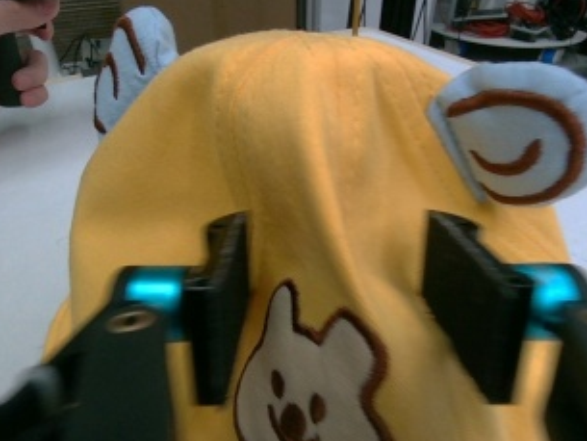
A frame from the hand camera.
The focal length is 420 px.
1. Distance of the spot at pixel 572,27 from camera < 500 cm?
Yep
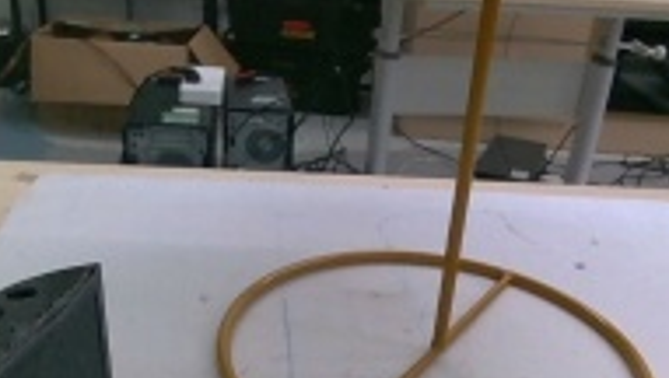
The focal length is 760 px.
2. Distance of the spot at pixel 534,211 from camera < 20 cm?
Nope
